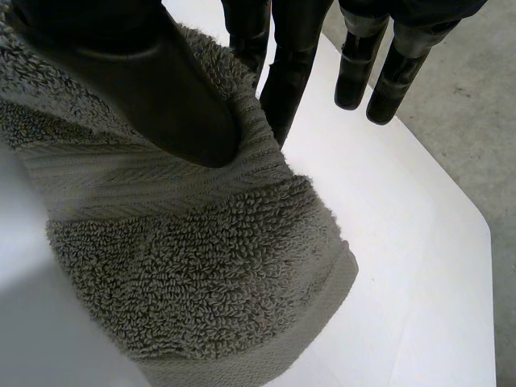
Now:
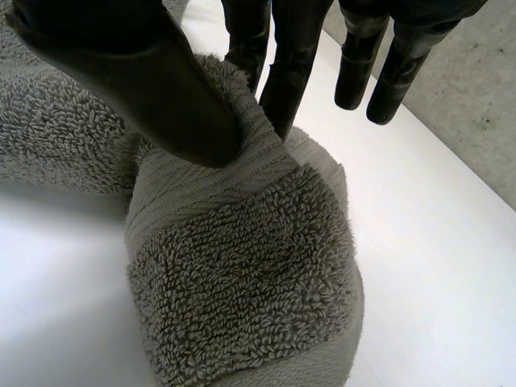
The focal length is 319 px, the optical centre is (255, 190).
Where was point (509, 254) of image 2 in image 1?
[371, 138]
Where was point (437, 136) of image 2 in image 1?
[329, 40]
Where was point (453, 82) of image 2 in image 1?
out of view
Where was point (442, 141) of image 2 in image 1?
[334, 45]
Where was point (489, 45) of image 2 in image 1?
out of view
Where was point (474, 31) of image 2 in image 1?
out of view
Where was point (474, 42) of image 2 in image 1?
out of view
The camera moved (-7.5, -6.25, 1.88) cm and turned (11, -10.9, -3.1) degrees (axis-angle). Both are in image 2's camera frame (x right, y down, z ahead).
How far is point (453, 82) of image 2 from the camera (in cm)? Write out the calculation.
In image 1: out of view, so can't triangulate
Depth ~ 59.5 cm
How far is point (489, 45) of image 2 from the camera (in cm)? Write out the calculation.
In image 1: out of view, so can't triangulate
Depth ~ 54.7 cm
